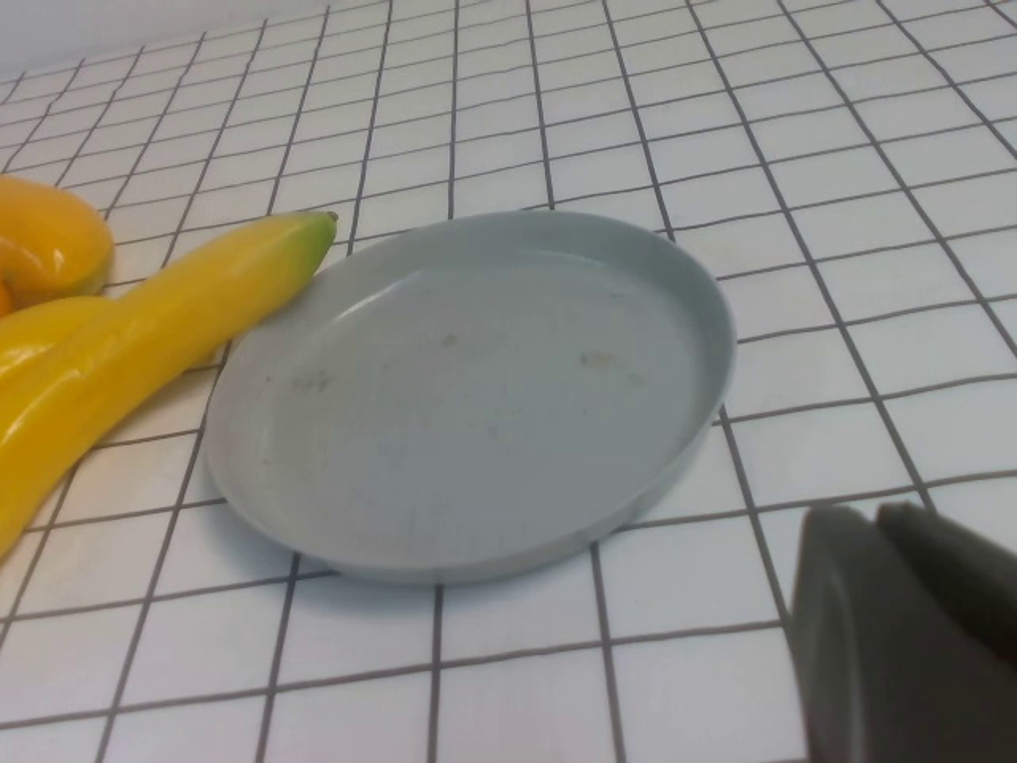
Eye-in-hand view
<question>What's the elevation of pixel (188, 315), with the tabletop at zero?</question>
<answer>Roughly 3.3 cm</answer>
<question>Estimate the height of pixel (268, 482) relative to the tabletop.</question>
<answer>Roughly 0.0 cm</answer>
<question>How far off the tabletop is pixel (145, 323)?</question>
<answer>Roughly 3.6 cm</answer>
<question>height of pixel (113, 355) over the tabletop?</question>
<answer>Roughly 3.4 cm</answer>
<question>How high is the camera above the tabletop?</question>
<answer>Roughly 22.2 cm</answer>
